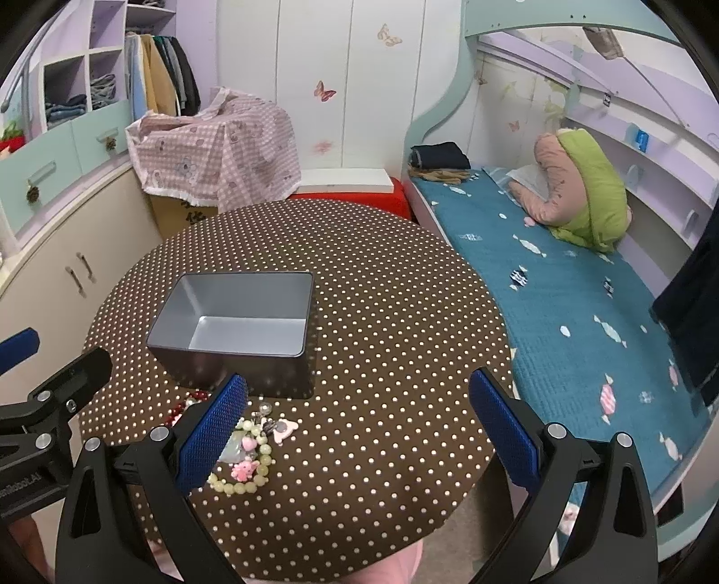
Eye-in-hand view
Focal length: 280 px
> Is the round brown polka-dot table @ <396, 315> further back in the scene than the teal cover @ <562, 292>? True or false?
false
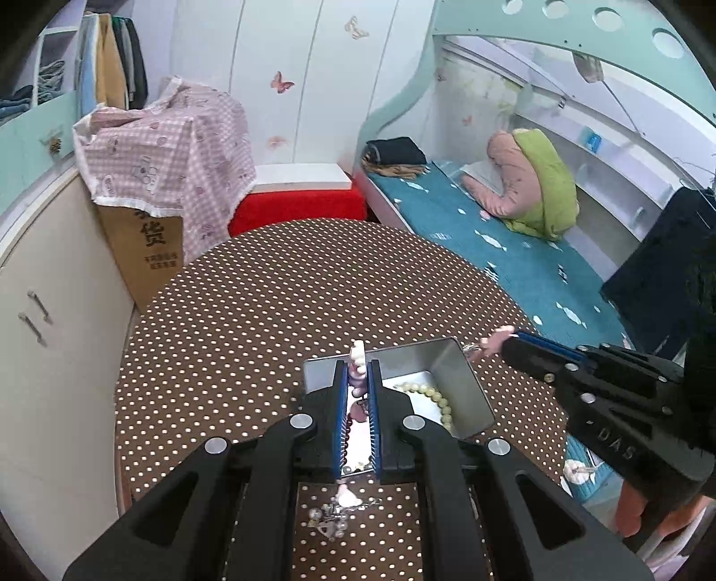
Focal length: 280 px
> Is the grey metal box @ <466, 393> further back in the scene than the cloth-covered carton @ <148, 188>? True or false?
false
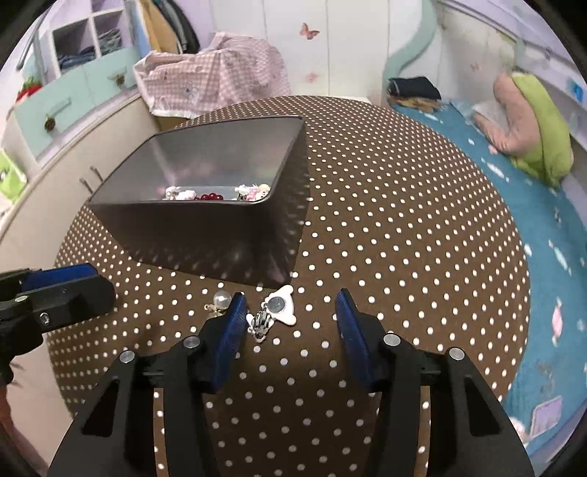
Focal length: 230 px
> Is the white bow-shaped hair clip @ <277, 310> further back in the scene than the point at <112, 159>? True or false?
false
